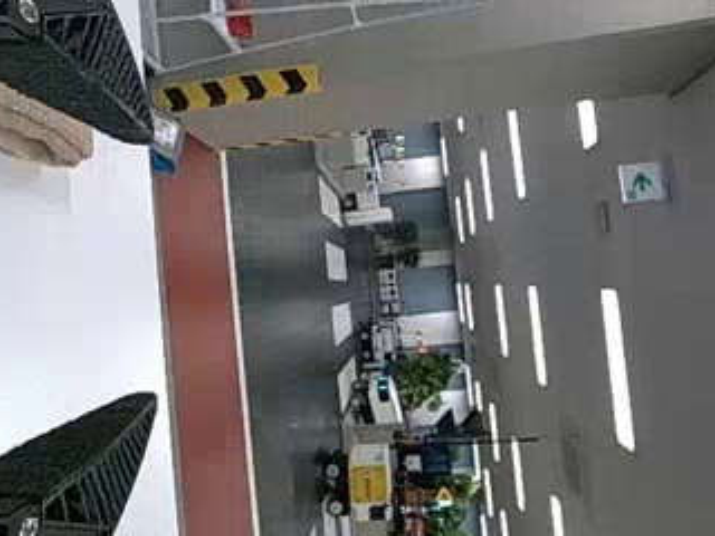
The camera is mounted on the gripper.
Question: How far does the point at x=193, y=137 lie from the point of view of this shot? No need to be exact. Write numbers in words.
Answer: Two hundred eighty-nine centimetres.

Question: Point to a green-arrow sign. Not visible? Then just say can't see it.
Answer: x=640, y=182

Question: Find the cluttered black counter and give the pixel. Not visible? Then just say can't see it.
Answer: can't see it

